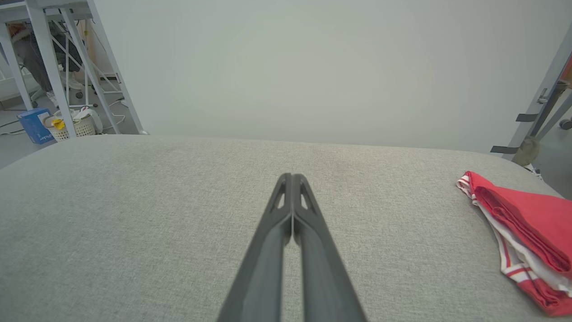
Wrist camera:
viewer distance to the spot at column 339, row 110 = 21.4 inches
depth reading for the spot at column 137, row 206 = 11.4 inches
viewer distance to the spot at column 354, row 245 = 9.2 inches
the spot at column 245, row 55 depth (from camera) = 20.2 inches
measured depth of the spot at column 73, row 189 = 12.7 inches
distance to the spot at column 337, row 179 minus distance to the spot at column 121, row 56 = -9.0 inches
